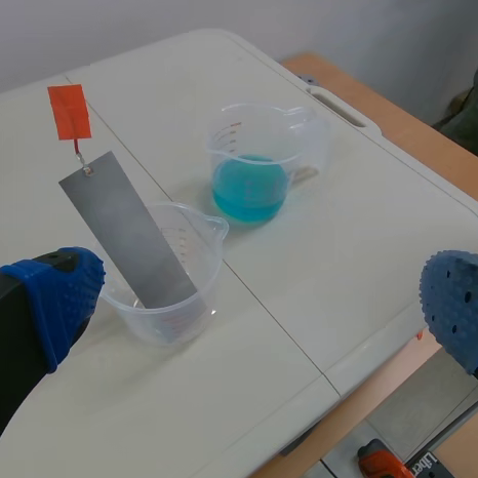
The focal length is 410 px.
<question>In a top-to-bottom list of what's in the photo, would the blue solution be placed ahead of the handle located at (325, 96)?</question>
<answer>no</answer>
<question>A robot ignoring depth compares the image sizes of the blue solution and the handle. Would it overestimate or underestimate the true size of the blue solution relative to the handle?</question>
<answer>overestimate</answer>
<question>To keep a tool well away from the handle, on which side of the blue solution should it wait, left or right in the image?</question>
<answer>left</answer>
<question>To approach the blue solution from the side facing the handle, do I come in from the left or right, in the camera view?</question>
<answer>right</answer>
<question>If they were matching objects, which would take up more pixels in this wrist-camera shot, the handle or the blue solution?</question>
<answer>the blue solution</answer>
